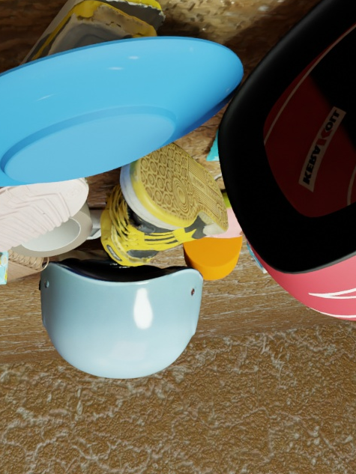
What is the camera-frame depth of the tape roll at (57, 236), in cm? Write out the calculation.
Opposite edges: (13, 251), (88, 206)
Real size across the line of sight ≈ 9.5 cm
Apparent size = √((88 − 13)² + (251 − 206)²) = 87 px
Focal length ≈ 690 px
Distance from the camera = focal length × real size / apparent size = 690 × 9.5 / 87 = 75.3 cm
